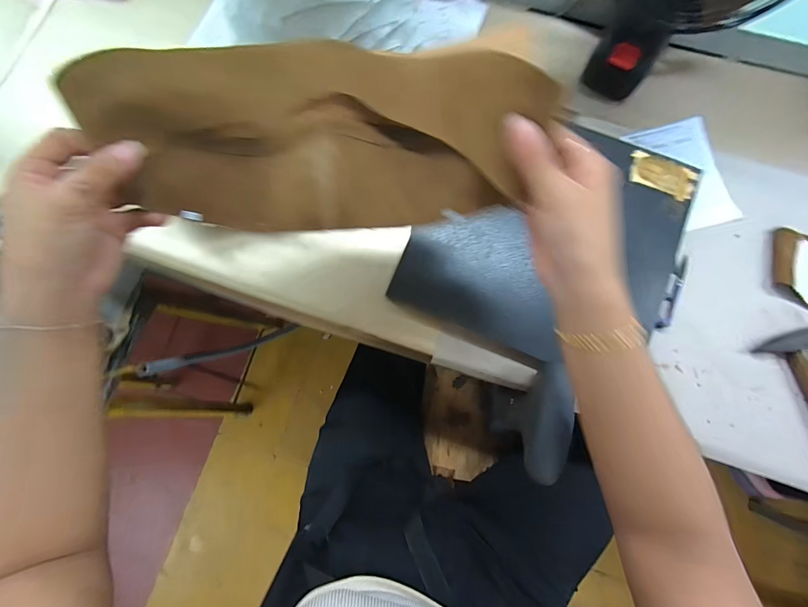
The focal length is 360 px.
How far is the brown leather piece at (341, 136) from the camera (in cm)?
25.7
